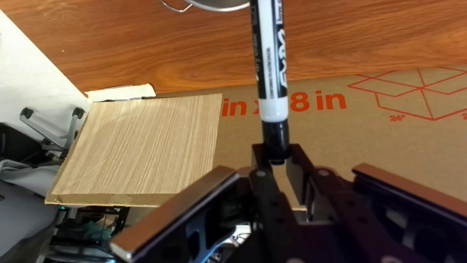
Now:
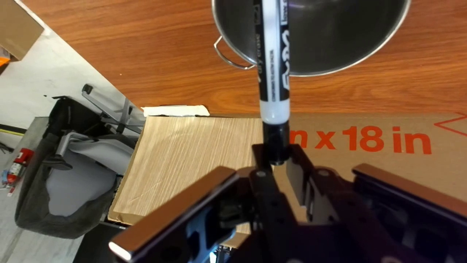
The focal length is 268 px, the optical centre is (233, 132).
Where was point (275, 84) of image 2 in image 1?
moved
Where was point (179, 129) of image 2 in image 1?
[125, 112]
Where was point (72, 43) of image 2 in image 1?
[11, 14]
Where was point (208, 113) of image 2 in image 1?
[154, 93]
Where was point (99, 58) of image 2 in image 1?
[39, 31]
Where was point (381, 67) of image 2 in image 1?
[297, 30]
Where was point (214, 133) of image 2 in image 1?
[160, 112]
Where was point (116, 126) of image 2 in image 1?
[59, 153]
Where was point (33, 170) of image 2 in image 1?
out of view
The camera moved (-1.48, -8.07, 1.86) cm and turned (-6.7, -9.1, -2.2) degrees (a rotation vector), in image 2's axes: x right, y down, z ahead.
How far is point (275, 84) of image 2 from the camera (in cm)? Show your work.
Match in image 1: it moved, so can't triangulate
Depth: about 14.2 cm
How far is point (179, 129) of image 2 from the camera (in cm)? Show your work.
Match in image 1: (125, 112)
Lens distortion: small
Without the rotation = (125, 112) rotated by (6.7, 9.1, 2.2) degrees = (172, 79)
Disparity in y = 79 - 129 = -50 px
Pixels from centre = 79 - 132 = -53 px
Depth = (focal length * move down - pixels from centre * move ahead) / disparity = (268 * (-8.07) - (-53) * 1.86) / (-50) = (-2162.76 - (-98.58)) / (-50) = -2064.18 / (-50) = 41.3 cm
